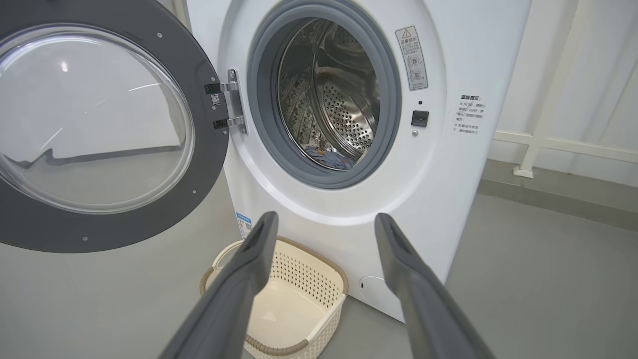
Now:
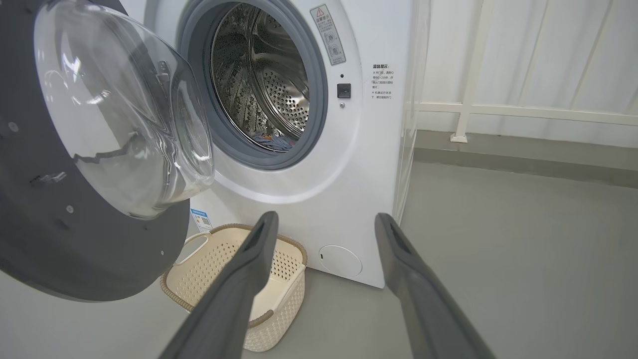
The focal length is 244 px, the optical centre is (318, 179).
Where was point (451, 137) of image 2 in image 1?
[515, 170]
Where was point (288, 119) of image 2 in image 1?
[342, 134]
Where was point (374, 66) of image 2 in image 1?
[462, 96]
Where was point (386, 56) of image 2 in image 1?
[478, 87]
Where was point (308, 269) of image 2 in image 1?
[348, 298]
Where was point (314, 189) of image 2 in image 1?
[367, 215]
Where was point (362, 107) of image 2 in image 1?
[439, 138]
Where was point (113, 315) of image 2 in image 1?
[152, 305]
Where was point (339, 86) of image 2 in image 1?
[415, 112]
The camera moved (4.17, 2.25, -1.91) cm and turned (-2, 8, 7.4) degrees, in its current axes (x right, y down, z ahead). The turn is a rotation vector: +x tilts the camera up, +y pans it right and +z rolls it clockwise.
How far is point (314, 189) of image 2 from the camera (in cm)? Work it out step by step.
In image 1: (367, 215)
Lens distortion: small
With the camera's turn undone = (367, 215) rotated by (2, -8, -7.4) degrees = (336, 201)
Disparity in x = 336 - 314 = 22 px
Pixels from centre = 336 - 318 = 18 px
Depth = (focal length * move right - pixels from centre * move ahead) / disparity = (244 * 4.17 - 18 * (-1.91)) / 22 = (1017.48 - (-34.38)) / 22 = 1051.86 / 22 = 47.8 cm
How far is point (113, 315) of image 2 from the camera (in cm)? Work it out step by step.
In image 1: (152, 305)
Lens distortion: too large to triangulate
Depth ≈ 54.6 cm
